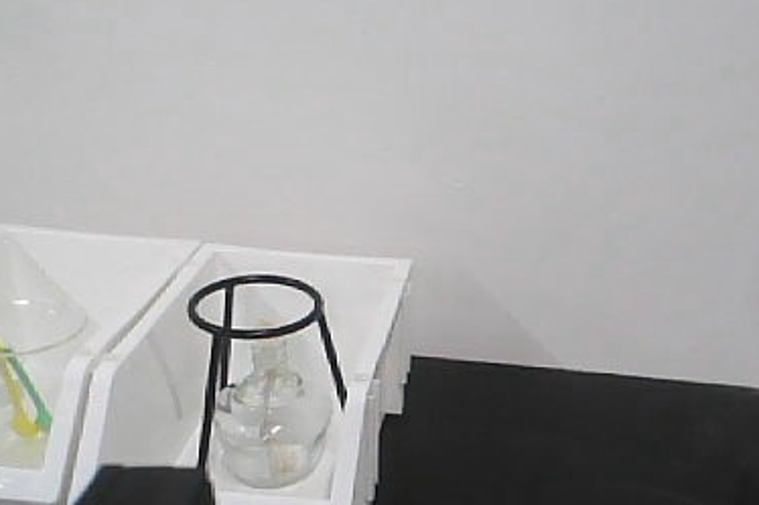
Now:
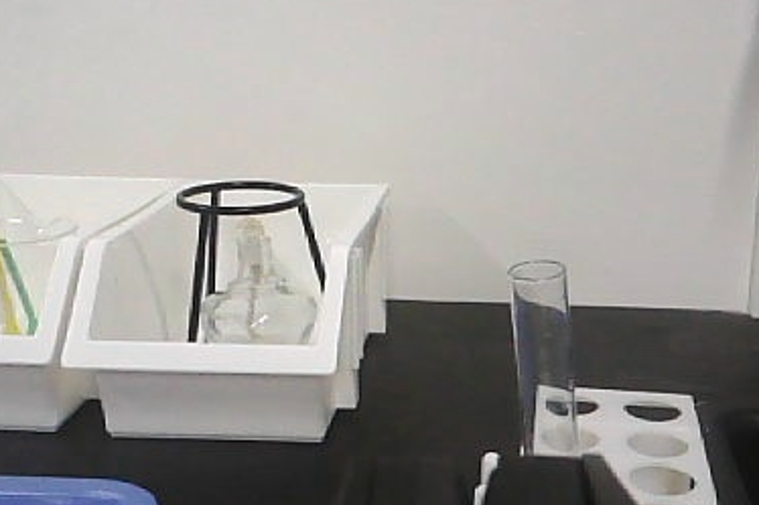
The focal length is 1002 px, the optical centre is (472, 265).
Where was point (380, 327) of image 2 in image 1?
[397, 407]
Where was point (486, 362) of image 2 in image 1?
[504, 460]
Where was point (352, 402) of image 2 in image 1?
out of view
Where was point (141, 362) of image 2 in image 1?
out of view
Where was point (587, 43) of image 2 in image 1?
[629, 115]
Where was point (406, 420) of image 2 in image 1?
out of view
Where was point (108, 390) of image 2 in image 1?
out of view
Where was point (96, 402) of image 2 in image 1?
out of view
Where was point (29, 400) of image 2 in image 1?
out of view
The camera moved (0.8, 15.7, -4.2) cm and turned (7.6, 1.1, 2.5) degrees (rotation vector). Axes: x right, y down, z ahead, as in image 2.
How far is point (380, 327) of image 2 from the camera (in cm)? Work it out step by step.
In image 1: (397, 407)
Lens distortion: small
Corrected for the turn = (397, 407) rotated by (-7.6, -1.1, -2.5) degrees = (385, 550)
Disparity in y = 550 - 327 = 223 px
Pixels from centre = 550 - 265 = 285 px
Depth = (focal length · move down - pixels from centre · move ahead) / disparity = (1002 · 15.7 - 285 · (-4.2)) / 223 = (15731.4 - (-1197)) / 223 = 16928.4 / 223 = 75.9 cm
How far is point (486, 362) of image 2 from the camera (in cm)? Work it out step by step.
In image 1: (504, 460)
Lens distortion: small
Corrected for the turn = (504, 460) rotated by (-7.6, -1.1, -2.5) degrees = (497, 601)
Disparity in y = 601 - 362 = 239 px
Pixels from centre = 601 - 265 = 336 px
Depth = (focal length · move down - pixels from centre · move ahead) / disparity = (1002 · 15.7 - 336 · (-4.2)) / 239 = (15731.4 - (-1411.2)) / 239 = 17142.6 / 239 = 71.7 cm
